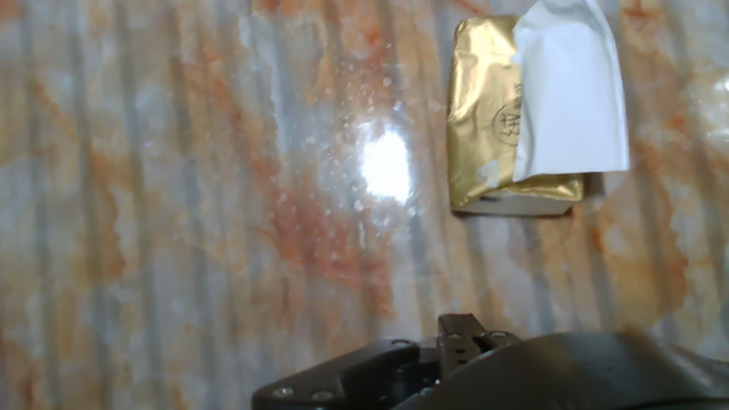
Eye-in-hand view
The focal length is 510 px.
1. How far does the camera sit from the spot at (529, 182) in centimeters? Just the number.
36.3
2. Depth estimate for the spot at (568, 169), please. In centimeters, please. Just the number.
33.7
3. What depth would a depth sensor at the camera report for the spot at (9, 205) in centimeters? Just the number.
44.9
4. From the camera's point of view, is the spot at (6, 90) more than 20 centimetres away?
yes
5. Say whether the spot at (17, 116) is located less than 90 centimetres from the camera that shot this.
yes
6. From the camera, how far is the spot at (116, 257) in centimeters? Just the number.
43.7
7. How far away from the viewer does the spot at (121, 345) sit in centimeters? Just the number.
43.0
